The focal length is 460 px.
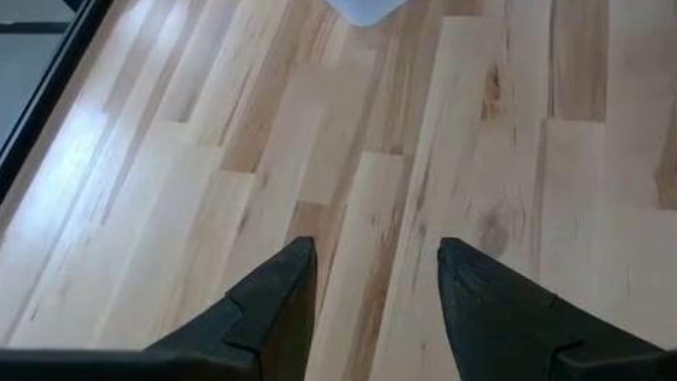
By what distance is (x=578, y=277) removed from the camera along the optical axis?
29.5 centimetres

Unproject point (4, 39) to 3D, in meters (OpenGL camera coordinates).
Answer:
(-1.682, 0.764, -2.289)

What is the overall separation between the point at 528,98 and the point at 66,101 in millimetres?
476

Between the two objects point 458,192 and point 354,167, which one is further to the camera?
point 354,167

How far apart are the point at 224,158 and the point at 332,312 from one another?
17.3cm

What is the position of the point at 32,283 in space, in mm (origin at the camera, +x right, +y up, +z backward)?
(-276, -84, -414)

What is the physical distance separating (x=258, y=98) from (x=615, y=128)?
0.974 ft

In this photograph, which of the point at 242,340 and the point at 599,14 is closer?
the point at 242,340

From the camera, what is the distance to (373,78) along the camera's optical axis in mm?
405

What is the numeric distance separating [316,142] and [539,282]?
0.203 meters

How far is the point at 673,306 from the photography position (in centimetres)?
27.4

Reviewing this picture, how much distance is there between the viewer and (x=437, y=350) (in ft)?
0.984

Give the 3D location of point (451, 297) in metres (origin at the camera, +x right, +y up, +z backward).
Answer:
(0.023, -0.022, -0.096)

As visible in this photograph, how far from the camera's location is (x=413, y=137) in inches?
14.55

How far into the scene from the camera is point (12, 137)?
0.482 metres

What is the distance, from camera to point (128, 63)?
50.7 cm

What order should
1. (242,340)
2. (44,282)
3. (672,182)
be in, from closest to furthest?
(242,340)
(672,182)
(44,282)

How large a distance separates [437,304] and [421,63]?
0.206m

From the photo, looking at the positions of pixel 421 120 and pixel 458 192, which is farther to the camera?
pixel 421 120

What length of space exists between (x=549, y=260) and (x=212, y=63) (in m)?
0.362

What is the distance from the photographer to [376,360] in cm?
30.8

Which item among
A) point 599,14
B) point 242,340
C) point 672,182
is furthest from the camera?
point 599,14

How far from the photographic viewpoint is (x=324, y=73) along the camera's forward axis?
422 mm
